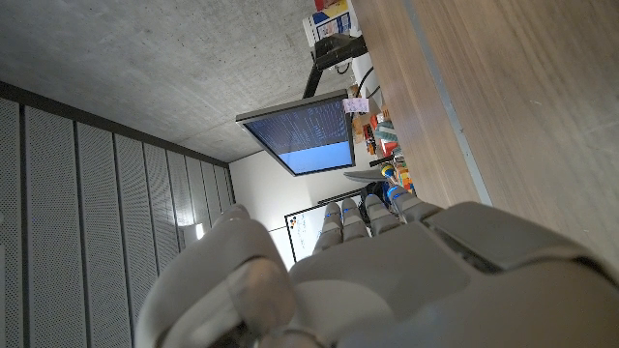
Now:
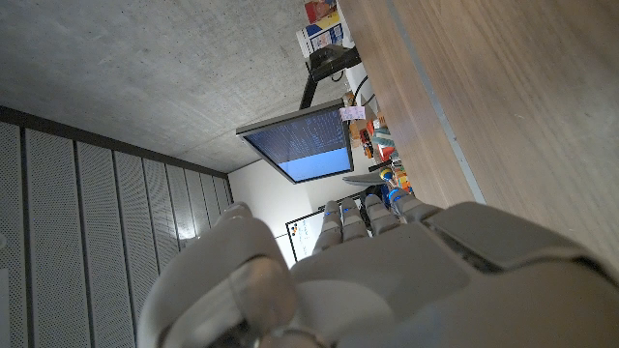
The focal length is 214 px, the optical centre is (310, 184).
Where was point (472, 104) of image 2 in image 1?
[482, 91]
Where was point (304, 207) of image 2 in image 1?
[303, 200]
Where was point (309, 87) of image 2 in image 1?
[312, 75]
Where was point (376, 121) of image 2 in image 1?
[380, 115]
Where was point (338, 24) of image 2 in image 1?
[346, 13]
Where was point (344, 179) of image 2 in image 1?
[345, 174]
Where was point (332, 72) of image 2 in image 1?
[337, 61]
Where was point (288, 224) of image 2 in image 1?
[287, 217]
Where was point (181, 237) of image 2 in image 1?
[179, 224]
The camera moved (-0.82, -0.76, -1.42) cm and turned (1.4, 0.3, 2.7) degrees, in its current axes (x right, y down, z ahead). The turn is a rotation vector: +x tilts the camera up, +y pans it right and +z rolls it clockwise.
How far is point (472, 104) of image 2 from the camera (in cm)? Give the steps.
Match in image 1: (482, 91)
Lens distortion: small, but non-square pixels can throw off triangulation
Depth by eye ~ 21.1 cm
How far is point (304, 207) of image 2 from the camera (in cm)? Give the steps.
Match in image 1: (303, 200)
Lens distortion: small
With the camera's turn undone = (303, 200) rotated by (-1.4, -0.3, -2.7) degrees = (303, 206)
Parallax in x = 303 - 304 = -1 px, too small to triangulate
Depth by eye ~ 253.0 cm
